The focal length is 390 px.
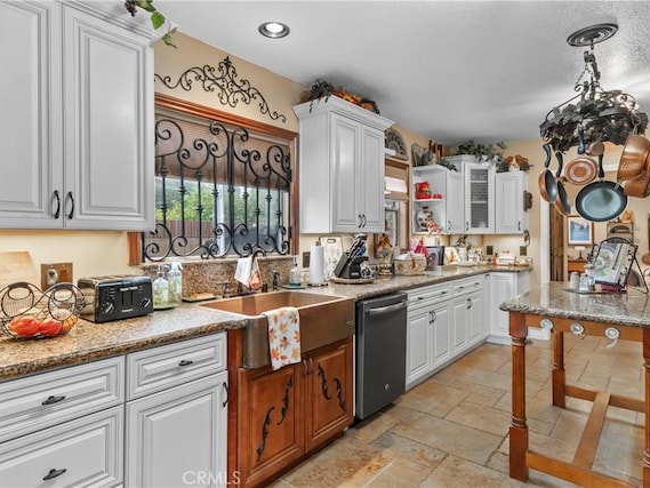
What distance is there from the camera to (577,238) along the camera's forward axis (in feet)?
31.1

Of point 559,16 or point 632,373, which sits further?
point 632,373

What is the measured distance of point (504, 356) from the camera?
172 inches

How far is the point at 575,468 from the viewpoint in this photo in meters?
2.05

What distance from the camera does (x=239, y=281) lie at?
2637mm

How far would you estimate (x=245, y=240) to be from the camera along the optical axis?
2.84 metres

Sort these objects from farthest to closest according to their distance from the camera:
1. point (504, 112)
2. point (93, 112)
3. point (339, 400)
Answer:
point (504, 112) > point (339, 400) > point (93, 112)

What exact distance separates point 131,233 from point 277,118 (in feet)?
4.75

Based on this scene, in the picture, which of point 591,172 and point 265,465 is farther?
point 591,172

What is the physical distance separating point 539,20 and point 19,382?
9.87 ft

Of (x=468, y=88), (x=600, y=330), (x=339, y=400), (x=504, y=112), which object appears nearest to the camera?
(x=600, y=330)

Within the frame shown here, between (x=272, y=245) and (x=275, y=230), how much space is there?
0.12 m

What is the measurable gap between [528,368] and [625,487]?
211 centimetres

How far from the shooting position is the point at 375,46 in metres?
2.61

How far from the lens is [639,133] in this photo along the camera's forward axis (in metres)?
2.35

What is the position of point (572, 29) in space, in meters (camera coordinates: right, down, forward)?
(1.51, -1.31, 2.41)

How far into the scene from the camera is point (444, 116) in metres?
4.14

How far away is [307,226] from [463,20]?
5.67 feet

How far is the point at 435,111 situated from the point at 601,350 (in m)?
3.38

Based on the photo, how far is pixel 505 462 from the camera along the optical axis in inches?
91.6

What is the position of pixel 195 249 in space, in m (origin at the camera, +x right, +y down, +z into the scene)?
(-0.84, 0.04, 2.53)

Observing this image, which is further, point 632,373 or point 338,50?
point 632,373

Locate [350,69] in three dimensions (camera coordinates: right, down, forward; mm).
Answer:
(187, -1315, 2957)
